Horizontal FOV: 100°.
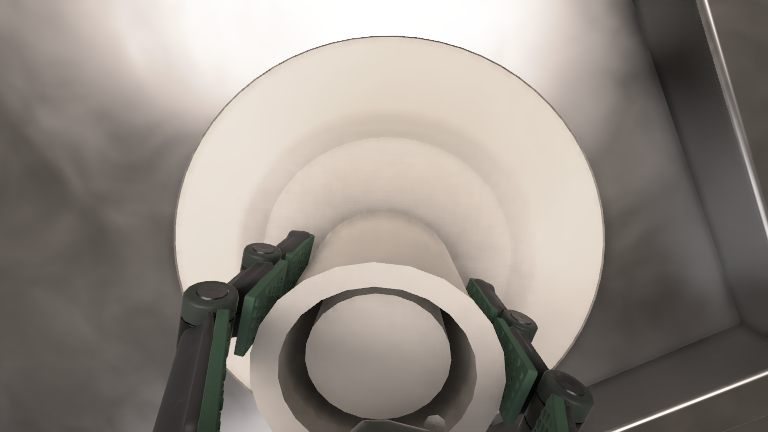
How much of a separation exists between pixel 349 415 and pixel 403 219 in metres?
0.099

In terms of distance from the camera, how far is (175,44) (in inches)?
7.21

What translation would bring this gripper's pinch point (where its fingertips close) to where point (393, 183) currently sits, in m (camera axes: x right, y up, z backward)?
(0.004, 0.057, -0.027)

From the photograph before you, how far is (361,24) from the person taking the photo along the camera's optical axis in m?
0.179

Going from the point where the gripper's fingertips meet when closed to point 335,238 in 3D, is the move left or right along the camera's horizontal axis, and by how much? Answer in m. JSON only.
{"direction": "left", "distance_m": 0.026}

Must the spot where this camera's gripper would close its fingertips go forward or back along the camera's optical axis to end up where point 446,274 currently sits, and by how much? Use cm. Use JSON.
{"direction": "back", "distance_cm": 3.8}

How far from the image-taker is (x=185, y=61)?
18.5 centimetres

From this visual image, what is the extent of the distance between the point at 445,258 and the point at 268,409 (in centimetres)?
9.7

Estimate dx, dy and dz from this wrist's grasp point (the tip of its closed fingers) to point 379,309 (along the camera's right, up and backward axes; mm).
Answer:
(-3, 1, 41)

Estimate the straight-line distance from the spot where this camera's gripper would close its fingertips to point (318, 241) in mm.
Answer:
61

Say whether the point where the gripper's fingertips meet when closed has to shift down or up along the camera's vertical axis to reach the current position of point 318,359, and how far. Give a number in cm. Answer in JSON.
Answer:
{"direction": "down", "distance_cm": 2.2}

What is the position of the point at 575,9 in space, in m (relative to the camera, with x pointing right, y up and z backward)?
(0.104, 0.112, -0.175)

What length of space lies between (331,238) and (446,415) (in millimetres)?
97

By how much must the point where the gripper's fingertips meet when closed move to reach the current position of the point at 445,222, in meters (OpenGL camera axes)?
(0.036, 0.033, -0.032)

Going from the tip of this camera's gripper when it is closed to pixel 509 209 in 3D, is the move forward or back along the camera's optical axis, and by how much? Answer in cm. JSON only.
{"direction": "forward", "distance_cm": 2.7}

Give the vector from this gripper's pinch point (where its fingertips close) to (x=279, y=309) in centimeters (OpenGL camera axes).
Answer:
(-3.9, 0.4, 5.3)

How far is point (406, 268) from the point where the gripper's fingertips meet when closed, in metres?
0.062

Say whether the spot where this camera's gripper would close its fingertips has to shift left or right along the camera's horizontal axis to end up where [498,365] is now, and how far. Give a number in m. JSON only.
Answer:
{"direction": "right", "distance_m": 0.040}

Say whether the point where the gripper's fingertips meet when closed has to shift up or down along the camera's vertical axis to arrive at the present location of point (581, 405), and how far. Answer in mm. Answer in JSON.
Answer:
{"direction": "down", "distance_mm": 22}

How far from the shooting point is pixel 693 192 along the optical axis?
19.8 cm
